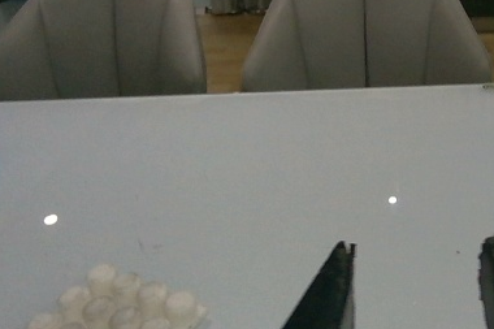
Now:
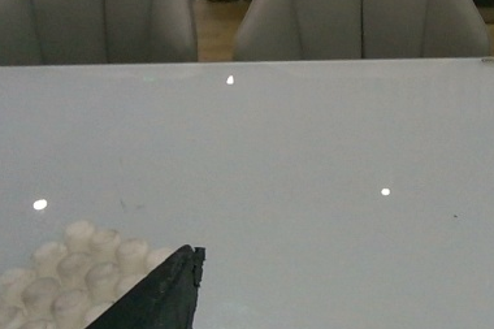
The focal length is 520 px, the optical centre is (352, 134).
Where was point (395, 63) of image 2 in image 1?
[399, 90]
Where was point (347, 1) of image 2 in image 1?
[351, 29]
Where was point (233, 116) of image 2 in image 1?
[242, 149]
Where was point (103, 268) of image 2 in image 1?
[125, 312]
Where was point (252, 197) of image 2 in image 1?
[263, 234]
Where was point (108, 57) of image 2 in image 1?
[120, 86]
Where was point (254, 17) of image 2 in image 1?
[260, 47]
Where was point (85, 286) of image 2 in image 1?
out of view
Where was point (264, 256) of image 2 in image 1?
[276, 296]
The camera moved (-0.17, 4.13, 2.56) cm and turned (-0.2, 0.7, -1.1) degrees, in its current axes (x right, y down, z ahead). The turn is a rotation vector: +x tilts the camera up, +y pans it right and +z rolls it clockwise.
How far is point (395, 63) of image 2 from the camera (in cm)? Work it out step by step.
Same point in image 1: (399, 90)
Lens distortion: small
Without the rotation = (399, 90) rotated by (0.2, -0.7, 1.1) degrees = (393, 89)
Disparity in y = 89 - 63 = 26 px
Pixels from centre = 89 - 134 = -45 px
Depth = (focal length * move down - pixels from centre * move ahead) / disparity = (520 * 4.13 - (-45) * 2.56) / 26 = (2147.6 - (-115.2)) / 26 = 2262.8 / 26 = 87.0 cm
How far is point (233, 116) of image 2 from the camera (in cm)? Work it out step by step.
Same point in image 1: (242, 149)
Lens distortion: small
Without the rotation = (242, 149) rotated by (0.2, -0.7, 1.1) degrees = (235, 145)
Disparity in y = 145 - 116 = 29 px
Pixels from centre = 145 - 134 = 11 px
Depth = (focal length * move down - pixels from centre * move ahead) / disparity = (520 * 4.13 - 11 * 2.56) / 29 = (2147.6 - 28.16) / 29 = 2119.44 / 29 = 73.1 cm
